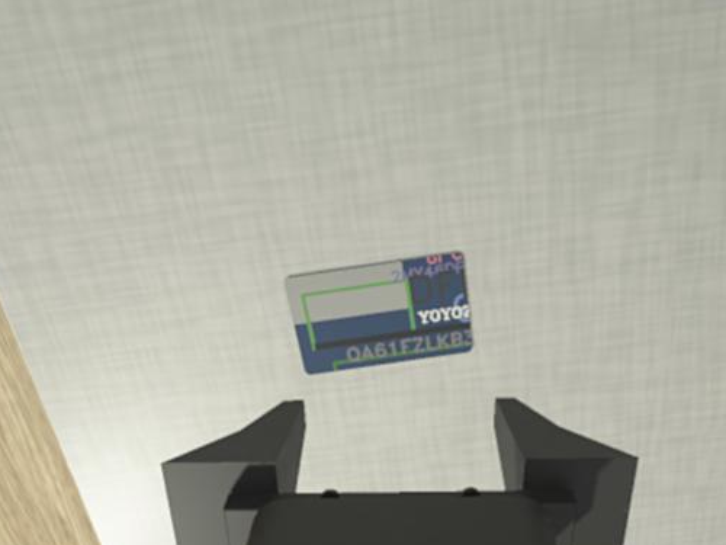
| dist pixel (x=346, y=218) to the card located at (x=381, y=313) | 5.0 cm |
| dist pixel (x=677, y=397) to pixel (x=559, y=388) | 6.5 cm |
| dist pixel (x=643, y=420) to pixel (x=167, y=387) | 25.2 cm |
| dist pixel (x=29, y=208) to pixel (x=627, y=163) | 26.9 cm |
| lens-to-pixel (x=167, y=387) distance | 31.6 cm |
